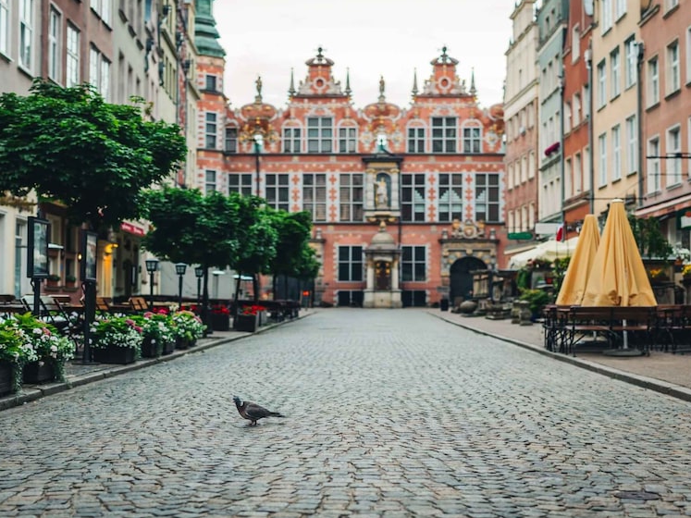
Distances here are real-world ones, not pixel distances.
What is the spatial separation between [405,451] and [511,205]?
60554mm

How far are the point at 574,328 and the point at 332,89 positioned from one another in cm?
5896

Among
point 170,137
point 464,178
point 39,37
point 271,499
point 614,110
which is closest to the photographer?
point 271,499

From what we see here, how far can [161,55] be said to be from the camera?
160ft

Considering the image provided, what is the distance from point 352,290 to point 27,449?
69119 millimetres

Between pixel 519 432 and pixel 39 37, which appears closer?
pixel 519 432

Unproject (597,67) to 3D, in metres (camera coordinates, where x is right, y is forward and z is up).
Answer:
(10.18, 43.63, 7.76)

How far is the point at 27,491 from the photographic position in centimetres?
676

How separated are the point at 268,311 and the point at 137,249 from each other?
7.64m

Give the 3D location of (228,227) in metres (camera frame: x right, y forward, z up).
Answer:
(-3.30, 30.48, 0.90)

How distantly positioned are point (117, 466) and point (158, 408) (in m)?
3.88

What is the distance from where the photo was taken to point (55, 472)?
7.47 m

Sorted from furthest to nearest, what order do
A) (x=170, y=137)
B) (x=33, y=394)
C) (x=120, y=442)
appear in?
(x=170, y=137)
(x=33, y=394)
(x=120, y=442)

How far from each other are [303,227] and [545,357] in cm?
2648

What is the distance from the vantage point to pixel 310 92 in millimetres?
77980

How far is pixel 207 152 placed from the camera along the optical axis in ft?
246

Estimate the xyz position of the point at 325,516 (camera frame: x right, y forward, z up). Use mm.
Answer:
(-113, 5949, -1423)

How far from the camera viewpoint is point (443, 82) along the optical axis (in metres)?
78.0

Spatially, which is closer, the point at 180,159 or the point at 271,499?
the point at 271,499

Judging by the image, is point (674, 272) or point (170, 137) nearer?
point (170, 137)

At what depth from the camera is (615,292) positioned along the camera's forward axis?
66.3 feet

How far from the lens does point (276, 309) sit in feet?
138

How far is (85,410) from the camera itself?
11.5 metres
